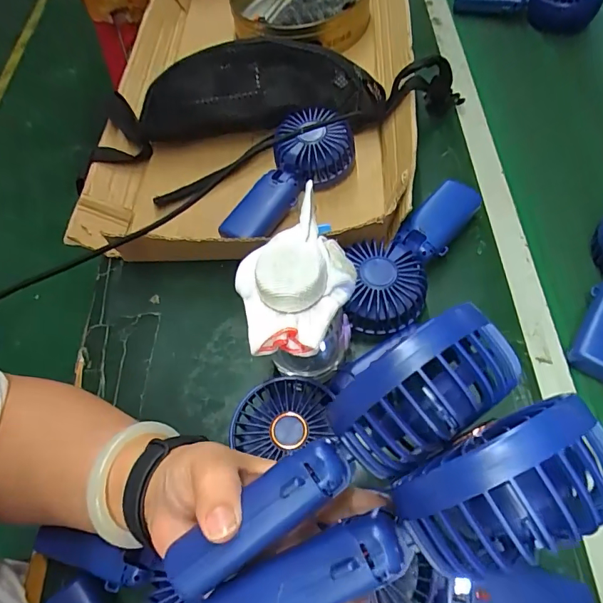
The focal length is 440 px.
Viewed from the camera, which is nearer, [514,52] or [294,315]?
[294,315]

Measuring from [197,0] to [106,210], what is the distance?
39.3 centimetres

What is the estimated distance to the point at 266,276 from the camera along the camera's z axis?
26.9cm

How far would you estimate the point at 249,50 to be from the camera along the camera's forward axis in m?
0.455

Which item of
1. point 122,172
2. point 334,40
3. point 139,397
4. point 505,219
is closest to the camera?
point 139,397

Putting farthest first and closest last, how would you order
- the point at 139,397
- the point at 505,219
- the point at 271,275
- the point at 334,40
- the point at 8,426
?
1. the point at 334,40
2. the point at 505,219
3. the point at 139,397
4. the point at 8,426
5. the point at 271,275

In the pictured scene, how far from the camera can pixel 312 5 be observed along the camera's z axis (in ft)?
1.942

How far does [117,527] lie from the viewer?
0.896ft

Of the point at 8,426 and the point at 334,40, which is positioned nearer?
the point at 8,426

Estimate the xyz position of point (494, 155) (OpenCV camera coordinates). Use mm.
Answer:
(217, -165, 493)

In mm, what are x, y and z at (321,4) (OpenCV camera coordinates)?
(26, -395, 583)

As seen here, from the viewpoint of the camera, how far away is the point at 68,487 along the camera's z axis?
0.946ft

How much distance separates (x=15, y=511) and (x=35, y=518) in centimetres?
1.6

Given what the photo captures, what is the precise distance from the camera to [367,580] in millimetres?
176

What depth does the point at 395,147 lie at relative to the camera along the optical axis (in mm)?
475

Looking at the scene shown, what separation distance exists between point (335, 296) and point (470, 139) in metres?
0.350

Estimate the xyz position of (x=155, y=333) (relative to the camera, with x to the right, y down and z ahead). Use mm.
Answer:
(-140, 30, 418)

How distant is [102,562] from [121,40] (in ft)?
3.906

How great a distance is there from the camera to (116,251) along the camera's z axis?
442 millimetres

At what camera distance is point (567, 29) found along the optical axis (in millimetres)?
593

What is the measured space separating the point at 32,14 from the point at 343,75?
1785mm

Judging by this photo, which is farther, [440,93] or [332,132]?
[440,93]

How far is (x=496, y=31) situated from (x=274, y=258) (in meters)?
0.574
